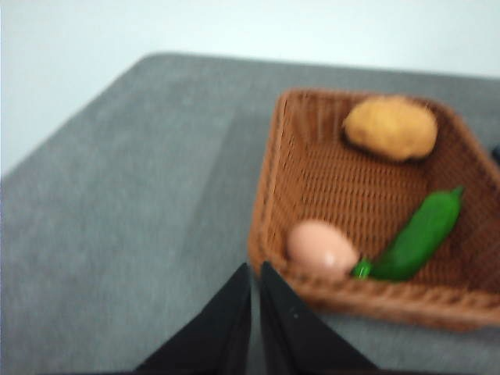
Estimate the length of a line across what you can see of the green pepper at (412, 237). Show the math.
True span ≈ 2.8 cm
Edges: (403, 227), (430, 256)
Span in pixels = sqrt((430 - 403)^2 + (256 - 227)^2) = 40 px
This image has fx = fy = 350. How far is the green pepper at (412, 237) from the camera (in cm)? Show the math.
Depth = focal length * true span / span in pixels = 350 * 2.8 / 40 = 24.5 cm
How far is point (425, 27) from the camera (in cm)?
64.0
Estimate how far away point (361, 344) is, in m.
0.235
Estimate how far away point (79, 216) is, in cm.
31.8
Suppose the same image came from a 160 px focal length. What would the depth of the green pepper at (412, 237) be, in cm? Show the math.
Depth = focal length * true span / span in pixels = 160 * 2.8 / 40 = 11.2 cm
